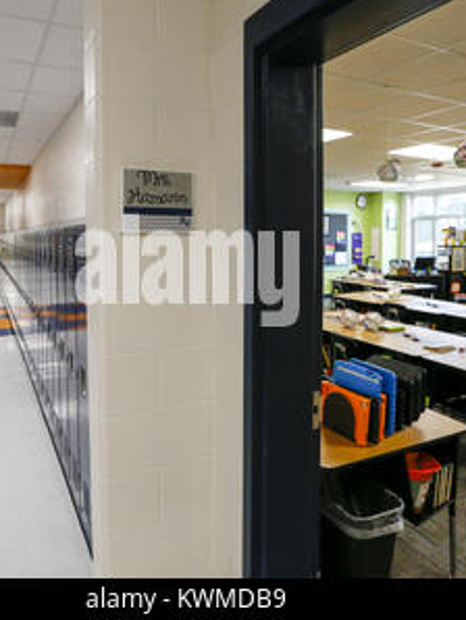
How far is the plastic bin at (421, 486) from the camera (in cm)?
219.7
